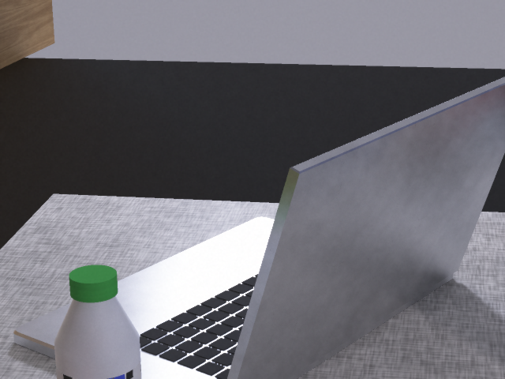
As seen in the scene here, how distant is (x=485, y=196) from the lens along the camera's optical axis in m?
1.08

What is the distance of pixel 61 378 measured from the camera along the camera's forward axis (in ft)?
2.54

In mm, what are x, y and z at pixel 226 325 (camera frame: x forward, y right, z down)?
(1012, -22, 113)

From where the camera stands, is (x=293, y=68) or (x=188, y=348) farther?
(x=293, y=68)

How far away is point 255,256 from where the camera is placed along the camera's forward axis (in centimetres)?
115.5

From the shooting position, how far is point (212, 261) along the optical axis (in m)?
1.14

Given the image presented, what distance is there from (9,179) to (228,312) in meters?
2.95

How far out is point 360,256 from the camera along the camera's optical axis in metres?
0.92

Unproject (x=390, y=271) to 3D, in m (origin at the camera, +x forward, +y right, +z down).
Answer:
(0.990, 0.112, 0.066)

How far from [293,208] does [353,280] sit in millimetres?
165

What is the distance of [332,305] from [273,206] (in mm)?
401

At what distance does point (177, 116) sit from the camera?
456.2 cm

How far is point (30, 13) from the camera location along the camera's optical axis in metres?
5.56

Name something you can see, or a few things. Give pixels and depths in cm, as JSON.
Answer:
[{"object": "bottle", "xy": [96, 330], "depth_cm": 76.0}]

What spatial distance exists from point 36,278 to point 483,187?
0.42 metres

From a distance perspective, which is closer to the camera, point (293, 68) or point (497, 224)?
point (497, 224)

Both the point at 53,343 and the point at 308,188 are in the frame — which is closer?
the point at 308,188

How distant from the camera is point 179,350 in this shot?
3.185ft
